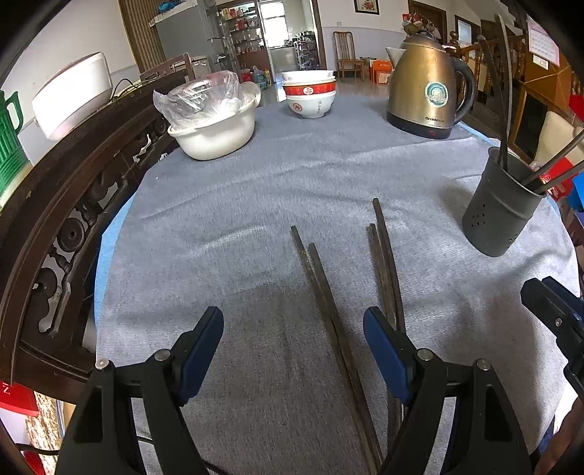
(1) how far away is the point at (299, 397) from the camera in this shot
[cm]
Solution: Maybe 14.3 cm.
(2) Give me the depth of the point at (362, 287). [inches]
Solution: 7.5 in from the camera.
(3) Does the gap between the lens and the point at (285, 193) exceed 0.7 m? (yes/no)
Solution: No.
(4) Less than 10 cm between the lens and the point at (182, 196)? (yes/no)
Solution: No.
